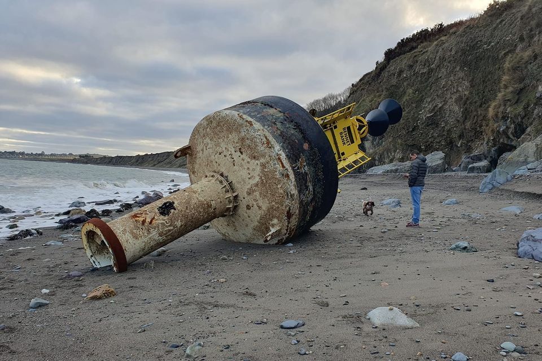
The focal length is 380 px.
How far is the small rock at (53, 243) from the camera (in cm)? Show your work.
Opposite edges: (43, 244), (63, 244)
True size ≈ 31.4 cm
Size in pixels = 63 − 43 = 20 px
Depth = focal length × true size ÷ size in pixels = 380 × 31.4 ÷ 20 = 596.6 cm
